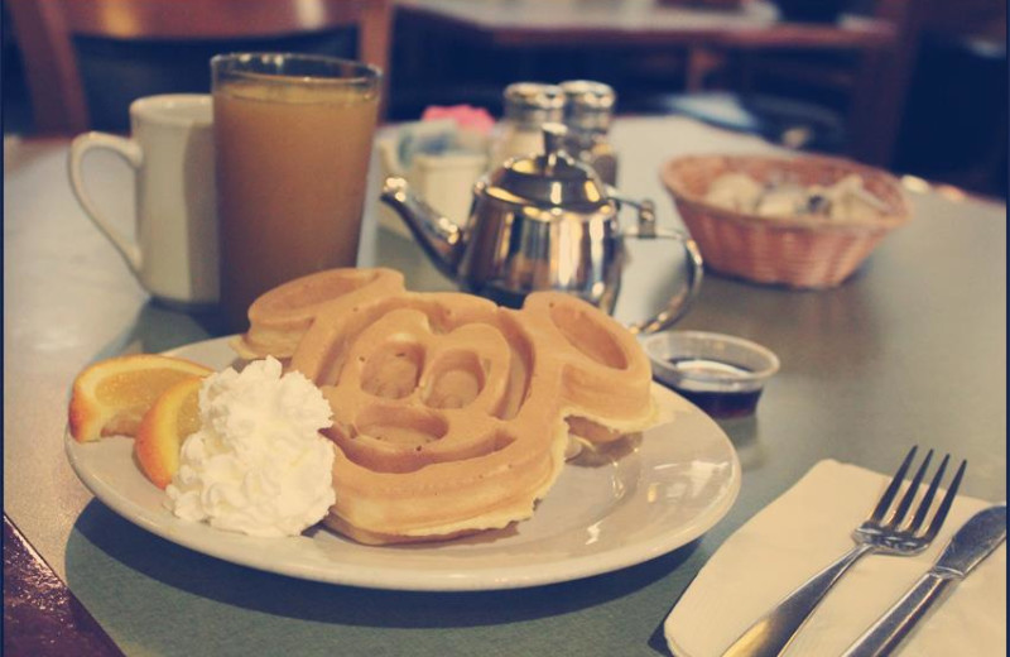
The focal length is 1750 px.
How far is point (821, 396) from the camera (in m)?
0.911
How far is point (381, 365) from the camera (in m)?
0.761
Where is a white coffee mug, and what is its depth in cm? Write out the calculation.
Pixel: (164, 195)
Opposite edges: (152, 96), (179, 303)
Apparent span = sqrt((179 - 152)^2 + (303 - 96)^2) = 209 px
Real span: about 10.8 cm
Depth = focal length * real span / apparent span = 1750 * 10.8 / 209 = 90.4 cm
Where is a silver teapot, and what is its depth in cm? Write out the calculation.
Pixel: (543, 233)
Opposite edges: (381, 197), (700, 263)
Apparent span = sqrt((700 - 381)^2 + (263 - 197)^2) = 326 px
Real span: about 16.5 cm
Depth = focal length * real span / apparent span = 1750 * 16.5 / 326 = 88.6 cm
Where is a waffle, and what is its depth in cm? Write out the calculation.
Pixel: (450, 394)
Opposite edges: (234, 345), (650, 421)
Apparent span = sqrt((650 - 234)^2 + (421 - 345)^2) = 423 px
Real span: about 18.0 cm
Depth = focal length * real span / apparent span = 1750 * 18.0 / 423 = 74.5 cm
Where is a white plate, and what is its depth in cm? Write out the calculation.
Pixel: (484, 561)
Opposite edges: (95, 495), (726, 511)
Apparent span = sqrt((726 - 95)^2 + (511 - 495)^2) = 631 px
Real span: about 25.0 cm
Depth = focal length * real span / apparent span = 1750 * 25.0 / 631 = 69.3 cm
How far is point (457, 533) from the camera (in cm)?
68.4
